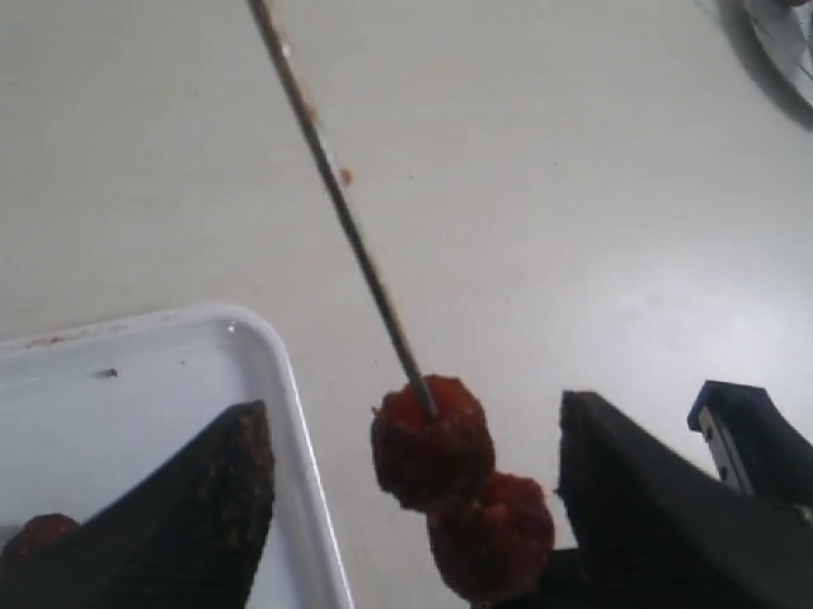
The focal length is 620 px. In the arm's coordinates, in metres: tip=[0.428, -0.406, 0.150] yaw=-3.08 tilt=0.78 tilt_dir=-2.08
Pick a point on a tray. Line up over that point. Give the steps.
Tray: pixel (99, 400)
Spot straight below the gripper: (412, 442)
Error right in the picture ≈ -0.046 m
Error up in the picture ≈ 0.018 m
Picture right, in the arm's axes = (cos(yaw), sin(yaw)) = (cos(-3.08), sin(-3.08)) = (-0.998, -0.062)
Picture up, in the arm's axes = (-sin(yaw), cos(yaw)) = (0.062, -0.998)
Move = error right * picture right + error up * picture up = -0.046 * (-0.998, -0.062) + 0.018 * (0.062, -0.998) = (0.047, -0.015) m
New position = tip + move = (0.428, -0.406) + (0.047, -0.015) = (0.475, -0.421) m
Distance to move = sqrt(0.047^2 + (-0.015)^2) = 0.049 m
Lined up before the move (within 0.02 m)? 0.049 >= 0.02, so no
